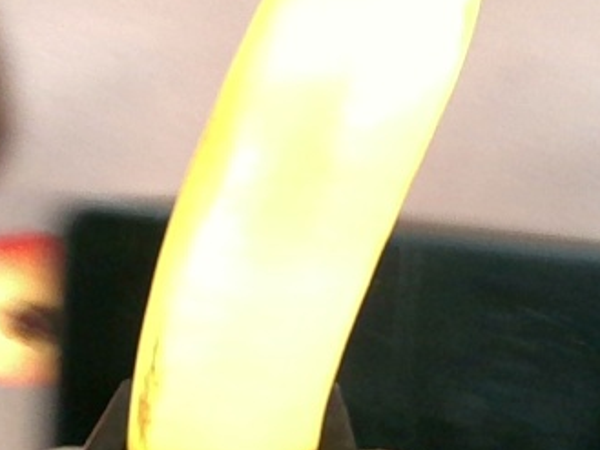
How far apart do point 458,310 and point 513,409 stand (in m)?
0.059

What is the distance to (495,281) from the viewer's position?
36.5 cm

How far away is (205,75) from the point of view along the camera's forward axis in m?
0.365

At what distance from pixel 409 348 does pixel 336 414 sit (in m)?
0.233

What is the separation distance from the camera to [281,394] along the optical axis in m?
0.119

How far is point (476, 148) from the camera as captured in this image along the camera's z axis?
36.7cm

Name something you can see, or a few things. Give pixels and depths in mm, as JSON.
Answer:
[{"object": "waxy yellow banana", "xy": [305, 190], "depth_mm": 110}]

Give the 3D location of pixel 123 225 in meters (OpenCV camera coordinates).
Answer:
(-0.084, 0.000, 0.335)

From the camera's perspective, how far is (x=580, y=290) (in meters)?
0.364

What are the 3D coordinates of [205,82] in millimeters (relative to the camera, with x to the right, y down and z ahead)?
(-50, -75, 365)

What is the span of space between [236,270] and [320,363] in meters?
0.022

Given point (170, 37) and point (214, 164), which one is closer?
point (214, 164)

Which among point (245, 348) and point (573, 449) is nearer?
point (245, 348)

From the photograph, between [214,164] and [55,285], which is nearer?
[214,164]

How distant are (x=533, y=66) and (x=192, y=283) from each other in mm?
294

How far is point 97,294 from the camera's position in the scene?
0.327 metres

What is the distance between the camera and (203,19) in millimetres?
360

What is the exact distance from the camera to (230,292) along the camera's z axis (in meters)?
0.113
